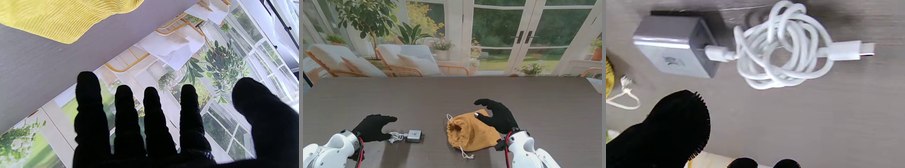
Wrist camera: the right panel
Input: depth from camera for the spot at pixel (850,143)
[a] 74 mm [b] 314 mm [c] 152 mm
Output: [b] 314 mm
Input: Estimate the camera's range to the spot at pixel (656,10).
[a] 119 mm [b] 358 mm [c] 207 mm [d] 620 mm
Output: [c] 207 mm
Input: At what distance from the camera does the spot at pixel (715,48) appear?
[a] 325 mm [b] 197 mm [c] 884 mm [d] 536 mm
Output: [b] 197 mm
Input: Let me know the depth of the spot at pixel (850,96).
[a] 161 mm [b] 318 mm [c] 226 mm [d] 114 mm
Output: [c] 226 mm
